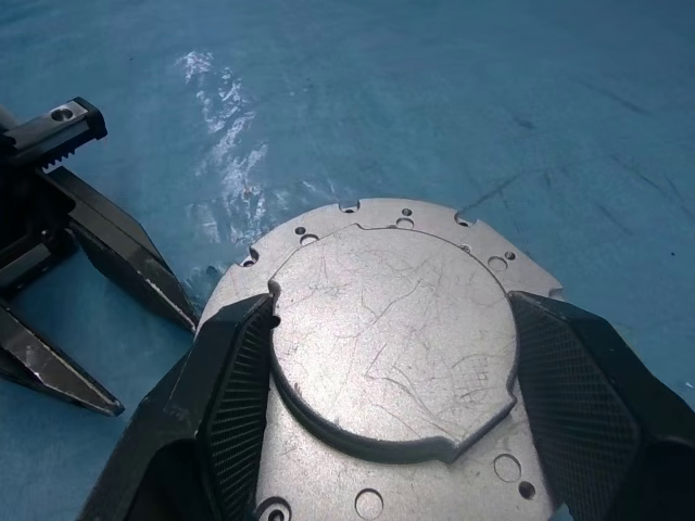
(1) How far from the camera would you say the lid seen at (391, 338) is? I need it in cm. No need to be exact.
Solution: approximately 9 centimeters
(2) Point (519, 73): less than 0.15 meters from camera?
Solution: no
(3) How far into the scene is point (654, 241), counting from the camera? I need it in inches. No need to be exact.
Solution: approximately 7 inches
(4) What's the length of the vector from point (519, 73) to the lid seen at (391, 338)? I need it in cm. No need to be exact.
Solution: approximately 21 centimeters
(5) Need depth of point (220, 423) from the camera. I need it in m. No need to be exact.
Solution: approximately 0.07 meters
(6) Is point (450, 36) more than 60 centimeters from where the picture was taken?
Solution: no
